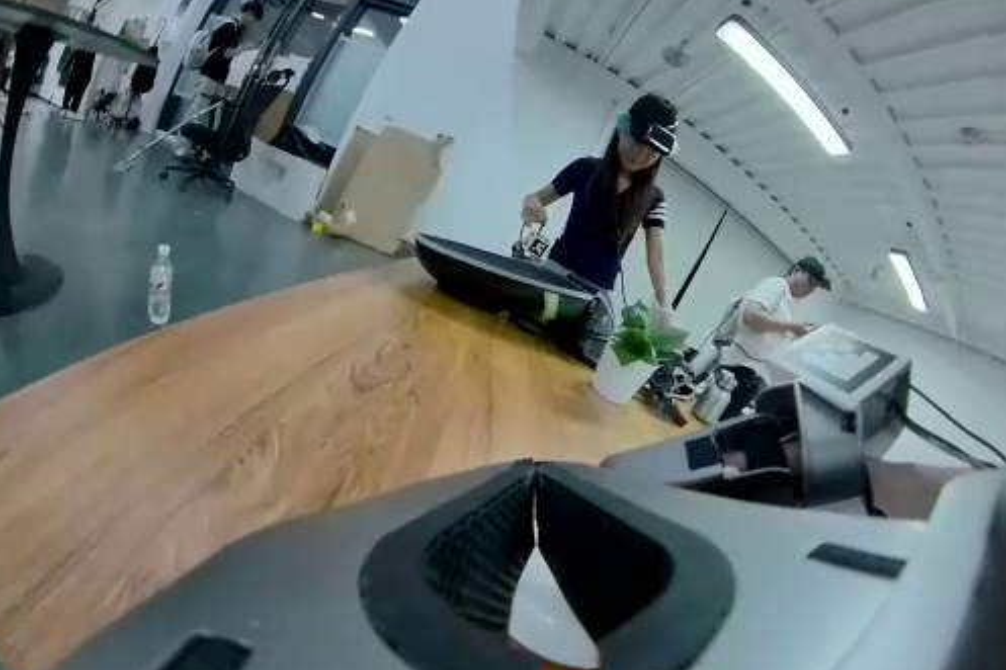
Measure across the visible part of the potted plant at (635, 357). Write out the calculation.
True size ≈ 9.8 cm
Edges: (609, 338), (652, 370)
Size in the image = √((652 - 609)² + (370 - 338)²) = 54 px
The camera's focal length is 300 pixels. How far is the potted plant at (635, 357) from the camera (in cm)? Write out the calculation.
Distance = focal length × true size / size in the image = 300 × 9.8 / 54 = 54.4 cm
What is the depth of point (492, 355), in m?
0.489
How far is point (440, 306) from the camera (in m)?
0.581
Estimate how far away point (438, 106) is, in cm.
264.4
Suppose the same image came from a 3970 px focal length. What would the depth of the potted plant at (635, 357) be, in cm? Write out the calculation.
Distance = focal length × true size / size in the image = 3970 × 9.8 / 54 = 720.5 cm
